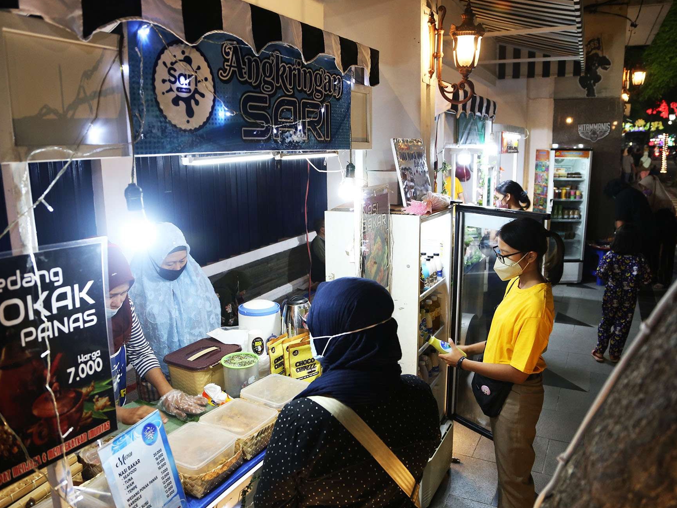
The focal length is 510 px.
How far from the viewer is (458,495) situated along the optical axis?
14.0ft

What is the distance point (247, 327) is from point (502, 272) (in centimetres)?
188

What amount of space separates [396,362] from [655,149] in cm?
3427

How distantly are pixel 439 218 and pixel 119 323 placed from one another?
310 centimetres

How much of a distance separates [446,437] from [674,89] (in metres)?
25.4

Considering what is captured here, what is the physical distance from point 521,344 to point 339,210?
6.01 ft

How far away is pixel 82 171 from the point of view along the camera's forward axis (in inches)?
133

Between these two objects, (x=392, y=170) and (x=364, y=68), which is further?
(x=392, y=170)

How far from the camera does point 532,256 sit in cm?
336

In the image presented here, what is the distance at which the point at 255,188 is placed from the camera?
5.46 meters

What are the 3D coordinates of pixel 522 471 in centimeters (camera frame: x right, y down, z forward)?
(127, 151, 355)

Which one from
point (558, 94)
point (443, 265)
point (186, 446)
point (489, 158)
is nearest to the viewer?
point (186, 446)

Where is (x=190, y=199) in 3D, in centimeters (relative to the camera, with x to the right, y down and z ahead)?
(-134, -49, 455)

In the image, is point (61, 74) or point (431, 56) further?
point (431, 56)

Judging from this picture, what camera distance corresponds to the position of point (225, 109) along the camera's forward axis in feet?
8.67

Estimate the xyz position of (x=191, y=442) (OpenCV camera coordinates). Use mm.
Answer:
(-705, 902, 2396)

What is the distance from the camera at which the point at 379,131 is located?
18.5ft

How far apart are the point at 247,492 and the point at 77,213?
2139 millimetres

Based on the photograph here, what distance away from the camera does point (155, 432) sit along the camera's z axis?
2.05 metres

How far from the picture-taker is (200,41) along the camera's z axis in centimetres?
245

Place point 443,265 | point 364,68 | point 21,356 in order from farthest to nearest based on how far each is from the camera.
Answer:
point 443,265 → point 364,68 → point 21,356

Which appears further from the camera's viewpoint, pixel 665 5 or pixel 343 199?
pixel 665 5

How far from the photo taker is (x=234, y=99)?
2706mm
